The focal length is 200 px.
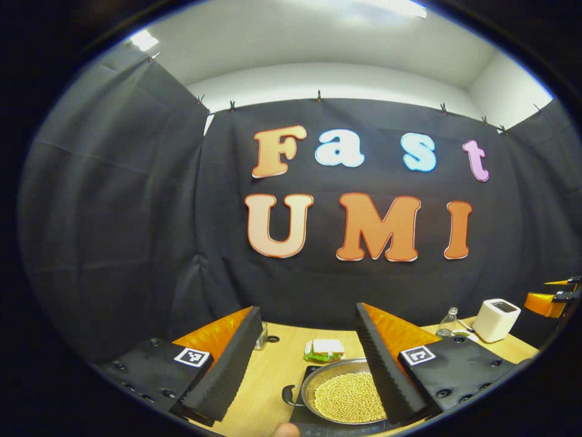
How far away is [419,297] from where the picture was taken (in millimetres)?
648

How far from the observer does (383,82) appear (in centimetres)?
101.0

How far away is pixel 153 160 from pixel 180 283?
58.4cm

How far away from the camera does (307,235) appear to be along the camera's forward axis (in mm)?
833

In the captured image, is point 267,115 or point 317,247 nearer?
point 317,247

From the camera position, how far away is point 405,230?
721 millimetres

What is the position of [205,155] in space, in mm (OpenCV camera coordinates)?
(-475, -393, 942)

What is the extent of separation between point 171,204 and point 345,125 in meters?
0.924

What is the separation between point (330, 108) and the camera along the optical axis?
89.3cm

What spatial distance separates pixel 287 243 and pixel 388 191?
52.1 centimetres

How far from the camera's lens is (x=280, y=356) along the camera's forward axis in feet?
1.658

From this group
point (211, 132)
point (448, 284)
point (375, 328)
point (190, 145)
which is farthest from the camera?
point (211, 132)

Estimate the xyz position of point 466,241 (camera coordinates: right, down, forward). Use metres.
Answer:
(0.815, 0.120, 0.621)

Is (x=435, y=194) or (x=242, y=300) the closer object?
(x=435, y=194)

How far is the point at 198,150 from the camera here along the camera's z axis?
90.7cm

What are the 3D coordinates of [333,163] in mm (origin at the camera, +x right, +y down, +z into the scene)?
(193, -289, 851)

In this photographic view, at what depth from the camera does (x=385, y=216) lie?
75.4 cm

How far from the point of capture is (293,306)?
0.821 meters

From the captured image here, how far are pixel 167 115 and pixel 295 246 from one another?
0.921 m

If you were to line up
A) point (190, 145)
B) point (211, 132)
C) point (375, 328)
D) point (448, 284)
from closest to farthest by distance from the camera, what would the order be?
point (375, 328) → point (448, 284) → point (190, 145) → point (211, 132)

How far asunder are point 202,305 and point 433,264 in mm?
1058

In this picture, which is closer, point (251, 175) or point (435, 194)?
point (435, 194)

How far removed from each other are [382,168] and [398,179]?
0.303ft
